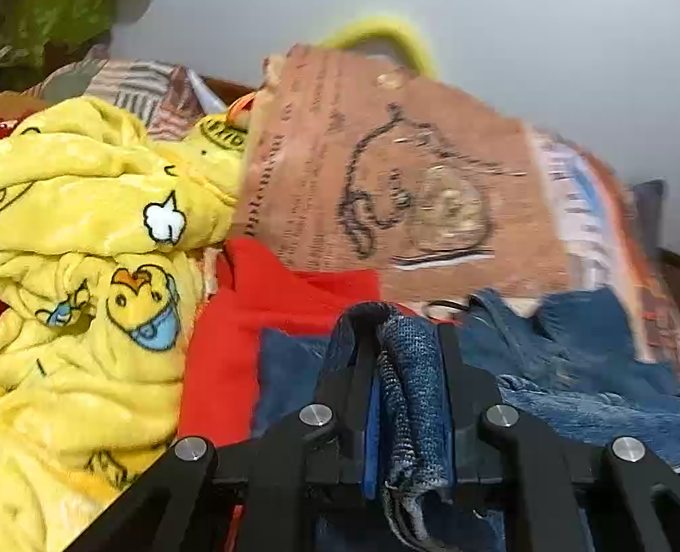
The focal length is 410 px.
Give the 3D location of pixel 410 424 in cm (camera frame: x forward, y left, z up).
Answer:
(8.5, -1.4, -3.3)

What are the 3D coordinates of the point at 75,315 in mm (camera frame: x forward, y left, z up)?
(290, 222, -38)

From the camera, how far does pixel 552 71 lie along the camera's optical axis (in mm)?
1093

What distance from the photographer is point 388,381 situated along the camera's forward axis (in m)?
0.096

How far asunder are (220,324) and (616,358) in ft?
1.165

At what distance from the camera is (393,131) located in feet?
1.557

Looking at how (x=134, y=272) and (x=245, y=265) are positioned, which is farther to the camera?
(x=245, y=265)

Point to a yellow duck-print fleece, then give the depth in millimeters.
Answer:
[62,284], 281 millimeters

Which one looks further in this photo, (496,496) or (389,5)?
(389,5)

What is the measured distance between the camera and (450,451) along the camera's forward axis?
73 mm

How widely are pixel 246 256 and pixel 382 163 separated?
0.195 metres

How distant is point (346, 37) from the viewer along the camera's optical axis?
1112 mm

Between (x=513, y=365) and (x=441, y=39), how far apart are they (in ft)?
3.748

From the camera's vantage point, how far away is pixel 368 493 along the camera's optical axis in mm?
69

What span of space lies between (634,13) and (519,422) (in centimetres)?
146.5

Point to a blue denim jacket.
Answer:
[597, 391]

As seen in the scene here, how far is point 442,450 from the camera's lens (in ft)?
0.247

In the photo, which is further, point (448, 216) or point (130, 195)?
point (448, 216)

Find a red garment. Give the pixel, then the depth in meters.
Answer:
[276,311], 0.324 meters

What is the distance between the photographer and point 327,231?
43.5 centimetres
